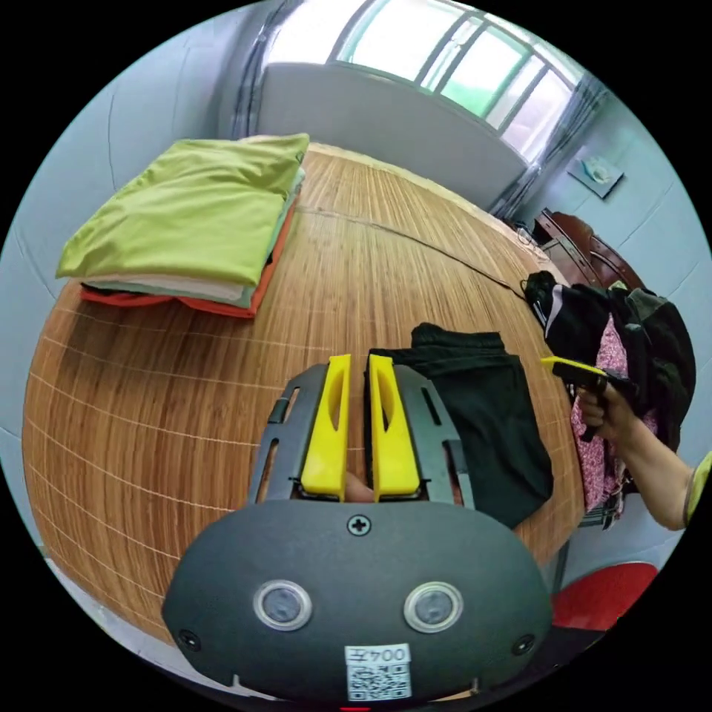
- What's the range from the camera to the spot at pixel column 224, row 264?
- 0.174 m.
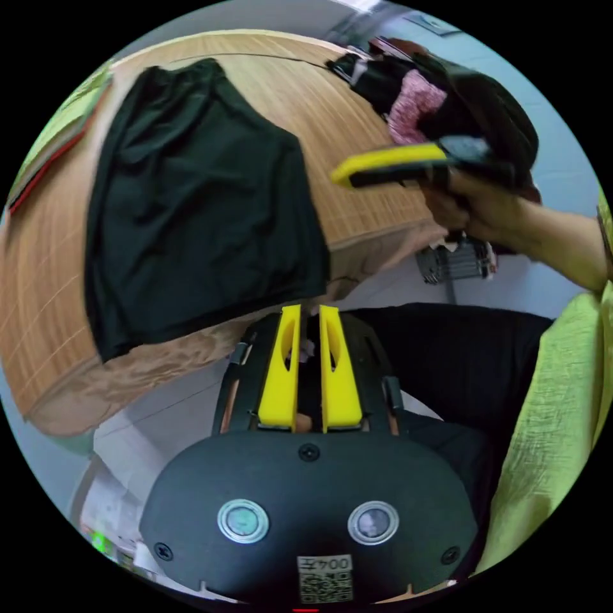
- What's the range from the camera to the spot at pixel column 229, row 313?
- 0.282 m.
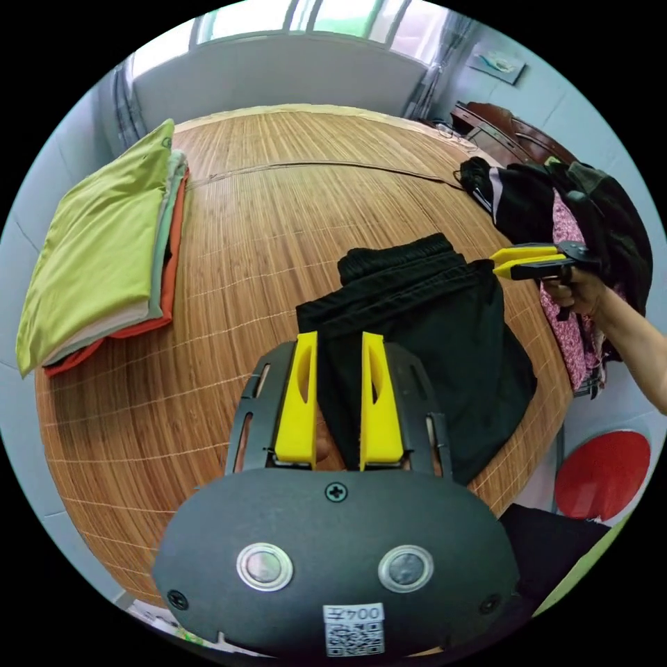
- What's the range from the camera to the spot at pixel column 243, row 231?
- 0.234 m.
